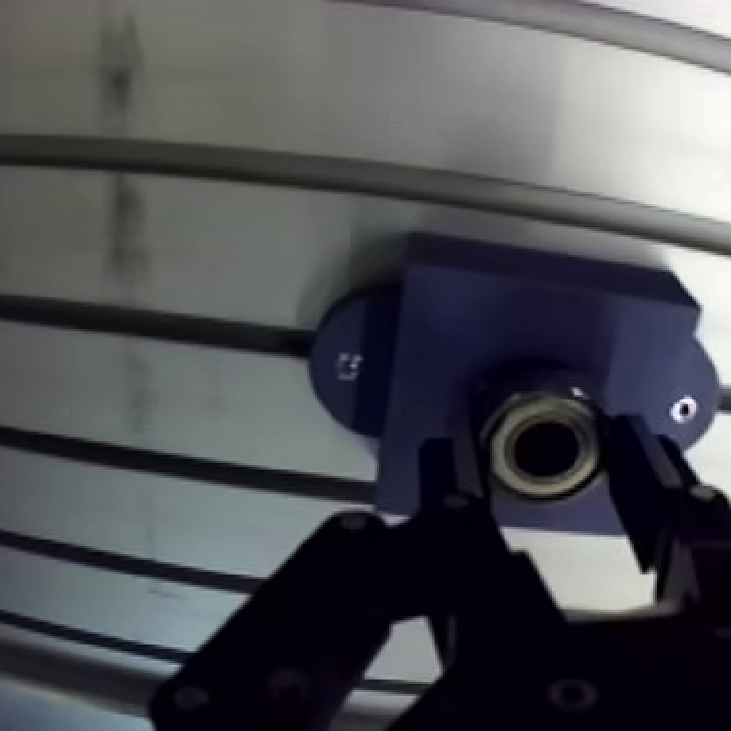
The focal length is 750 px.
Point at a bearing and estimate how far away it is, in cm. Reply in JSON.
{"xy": [545, 442], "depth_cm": 18.0}
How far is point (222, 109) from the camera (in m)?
0.179
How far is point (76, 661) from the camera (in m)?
0.287
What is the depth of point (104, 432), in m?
0.227
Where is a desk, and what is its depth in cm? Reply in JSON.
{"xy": [179, 117], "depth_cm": 17.9}
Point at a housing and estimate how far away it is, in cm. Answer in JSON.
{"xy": [539, 331], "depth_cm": 18.2}
